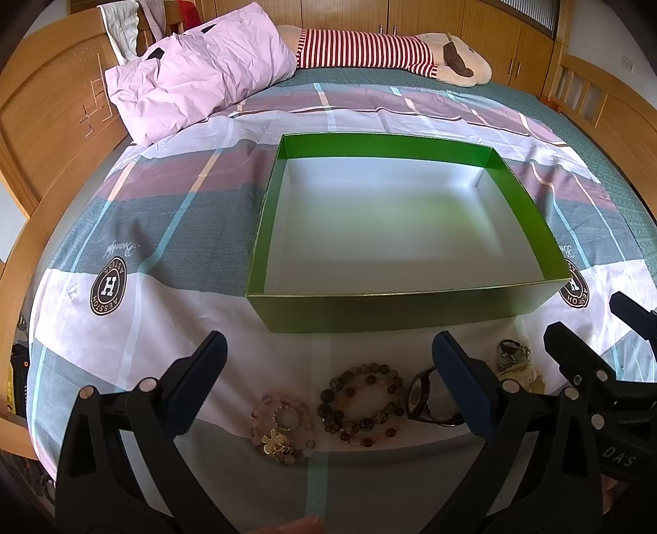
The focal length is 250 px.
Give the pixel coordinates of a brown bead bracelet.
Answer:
(361,404)

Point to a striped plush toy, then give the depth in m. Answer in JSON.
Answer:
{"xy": [390, 55], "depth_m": 0.695}

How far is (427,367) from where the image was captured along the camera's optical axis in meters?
0.189

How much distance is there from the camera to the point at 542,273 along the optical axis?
19.2 centimetres

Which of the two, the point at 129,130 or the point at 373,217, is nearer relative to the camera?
the point at 373,217

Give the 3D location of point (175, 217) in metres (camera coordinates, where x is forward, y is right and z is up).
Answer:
(0.298, -0.211, 0.061)

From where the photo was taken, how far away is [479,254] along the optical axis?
25.3 centimetres

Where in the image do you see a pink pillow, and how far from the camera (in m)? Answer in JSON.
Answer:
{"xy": [196, 86], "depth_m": 0.429}

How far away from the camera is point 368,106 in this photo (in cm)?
48.5

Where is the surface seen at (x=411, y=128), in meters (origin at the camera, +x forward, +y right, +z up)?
(0.426, 0.162, 0.260)

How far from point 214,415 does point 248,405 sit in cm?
3.3

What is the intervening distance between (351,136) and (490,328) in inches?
10.06

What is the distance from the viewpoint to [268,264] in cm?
20.9

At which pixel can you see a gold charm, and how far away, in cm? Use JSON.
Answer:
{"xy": [275, 443], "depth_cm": 14.9}

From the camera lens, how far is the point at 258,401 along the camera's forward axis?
17.5 cm

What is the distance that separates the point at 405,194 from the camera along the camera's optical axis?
0.309 metres

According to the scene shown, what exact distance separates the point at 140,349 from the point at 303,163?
28.6cm

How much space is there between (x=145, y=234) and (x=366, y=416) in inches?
13.53

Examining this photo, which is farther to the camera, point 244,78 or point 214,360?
point 244,78

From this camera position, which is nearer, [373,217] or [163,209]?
[373,217]

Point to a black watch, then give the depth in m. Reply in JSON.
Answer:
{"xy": [418, 394], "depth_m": 0.156}

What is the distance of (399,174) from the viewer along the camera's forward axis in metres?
0.310

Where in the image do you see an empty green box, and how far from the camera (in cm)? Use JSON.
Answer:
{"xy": [410, 314], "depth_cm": 17.9}
